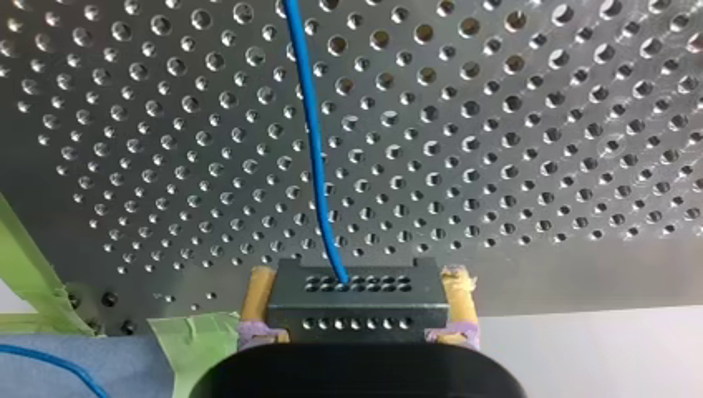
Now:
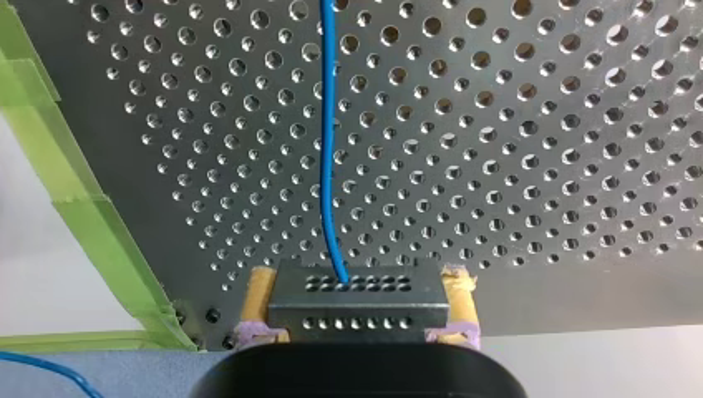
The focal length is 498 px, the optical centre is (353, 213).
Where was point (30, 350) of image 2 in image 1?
out of view
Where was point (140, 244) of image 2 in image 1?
[25, 223]
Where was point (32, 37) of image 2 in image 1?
out of view
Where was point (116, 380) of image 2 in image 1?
[12, 365]
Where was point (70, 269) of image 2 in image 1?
out of view
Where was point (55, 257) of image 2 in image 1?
out of view
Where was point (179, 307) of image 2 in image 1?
[72, 290]
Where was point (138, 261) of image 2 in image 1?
[24, 241]
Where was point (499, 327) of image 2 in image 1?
hidden
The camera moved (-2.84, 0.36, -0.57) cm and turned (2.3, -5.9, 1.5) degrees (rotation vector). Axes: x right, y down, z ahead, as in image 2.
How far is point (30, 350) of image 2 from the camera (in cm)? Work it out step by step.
In image 1: out of view, so can't triangulate
Estimated depth ≈ 43.6 cm
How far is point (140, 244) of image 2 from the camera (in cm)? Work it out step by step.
In image 1: (25, 223)
Lens distortion: small
With the camera's turn undone = (25, 223) rotated by (-2.3, 5.9, -1.5) degrees = (94, 249)
Disparity in x = 94 - 140 = -46 px
Pixels from centre = 94 - 353 = -259 px
Depth = (focal length × move right - pixels from centre × move ahead) / disparity = (498 × (-2.84) - (-259) × (-0.57)) / (-46) = (-1414.32 - 147.63) / (-46) = -1561.95 / (-46) = 34.0 cm
